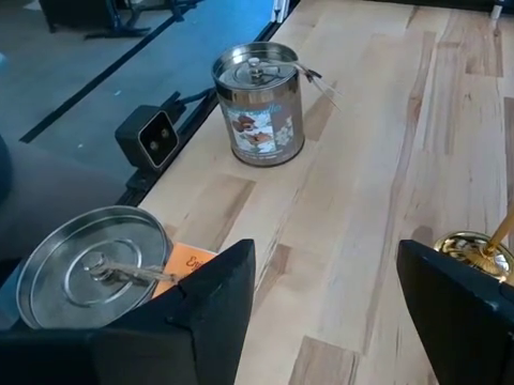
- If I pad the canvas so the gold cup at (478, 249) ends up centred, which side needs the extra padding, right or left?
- Right.
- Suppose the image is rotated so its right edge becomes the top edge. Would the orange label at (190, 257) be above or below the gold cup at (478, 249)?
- Below.
